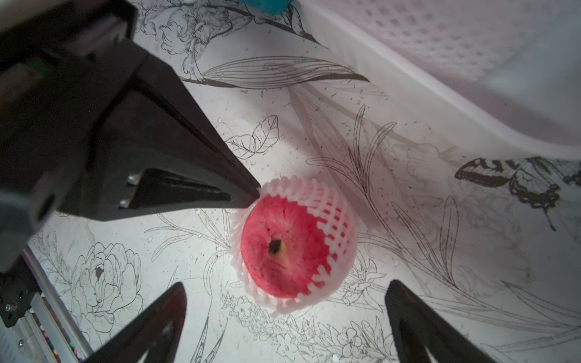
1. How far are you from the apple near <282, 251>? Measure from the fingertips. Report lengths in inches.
1 in
